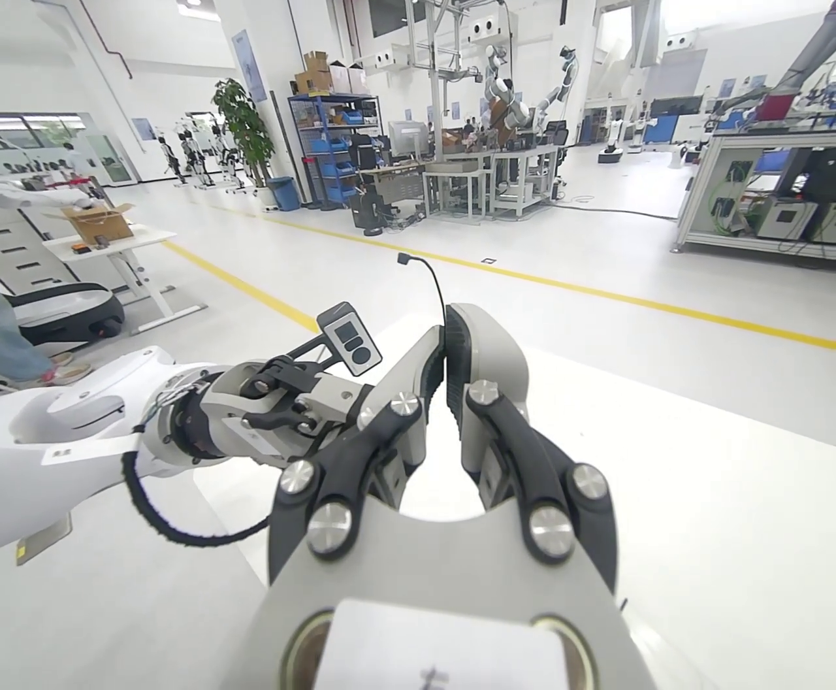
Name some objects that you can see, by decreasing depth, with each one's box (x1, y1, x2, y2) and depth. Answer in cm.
- blue trash bin: [266, 176, 300, 211]; 495.9 cm
- blue plastic bin: [325, 182, 357, 203]; 492.1 cm
- blue plastic bin: [320, 161, 355, 177]; 474.7 cm
- green potted plant: [212, 78, 275, 207]; 467.3 cm
- blue plastic bin: [310, 137, 348, 153]; 459.1 cm
- blue plastic bin: [342, 110, 363, 125]; 458.8 cm
- blue metal shelf: [288, 93, 382, 206]; 457.9 cm
- brown cardboard box: [348, 63, 370, 95]; 445.5 cm
- brown cardboard box: [329, 61, 351, 94]; 427.5 cm
- brown cardboard box: [295, 70, 332, 94]; 417.1 cm
- brown cardboard box: [442, 131, 461, 150]; 411.4 cm
- brown cardboard box: [304, 51, 329, 72]; 407.2 cm
- computer monitor: [389, 121, 429, 157]; 405.1 cm

